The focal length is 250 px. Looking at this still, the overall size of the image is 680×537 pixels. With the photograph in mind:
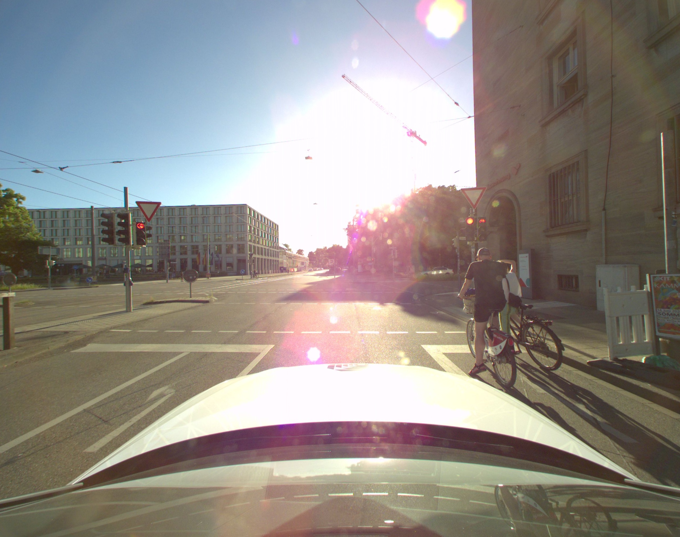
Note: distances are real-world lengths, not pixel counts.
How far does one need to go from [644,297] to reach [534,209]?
7675mm

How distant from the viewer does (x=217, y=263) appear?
7637cm

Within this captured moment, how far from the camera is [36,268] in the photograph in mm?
37369

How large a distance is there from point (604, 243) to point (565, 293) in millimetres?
2098

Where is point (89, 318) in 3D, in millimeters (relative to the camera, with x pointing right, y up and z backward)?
(-7998, -1595, -7975)

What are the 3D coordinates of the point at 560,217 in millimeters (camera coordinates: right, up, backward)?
(7463, 1701, -8795)

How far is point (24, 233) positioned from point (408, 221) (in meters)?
59.7

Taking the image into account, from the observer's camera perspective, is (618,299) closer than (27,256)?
Yes

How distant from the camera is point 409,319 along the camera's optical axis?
25.3 ft

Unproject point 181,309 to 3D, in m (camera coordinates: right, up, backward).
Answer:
(-6.26, -1.60, -9.73)

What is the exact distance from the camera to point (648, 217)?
6.27m

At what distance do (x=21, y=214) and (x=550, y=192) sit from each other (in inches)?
2440

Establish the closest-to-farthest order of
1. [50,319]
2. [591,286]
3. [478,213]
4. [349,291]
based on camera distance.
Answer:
[591,286], [50,319], [478,213], [349,291]

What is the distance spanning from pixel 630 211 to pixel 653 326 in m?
4.85

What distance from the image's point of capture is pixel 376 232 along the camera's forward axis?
4468 cm

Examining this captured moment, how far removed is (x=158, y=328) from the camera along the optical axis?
674cm

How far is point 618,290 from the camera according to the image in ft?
12.1

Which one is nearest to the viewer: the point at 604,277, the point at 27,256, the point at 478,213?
the point at 604,277

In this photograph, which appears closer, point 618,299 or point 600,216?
point 618,299

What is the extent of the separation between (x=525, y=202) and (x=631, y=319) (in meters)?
8.31

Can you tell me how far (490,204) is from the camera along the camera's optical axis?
1312cm

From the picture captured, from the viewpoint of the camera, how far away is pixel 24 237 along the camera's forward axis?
36.4 meters
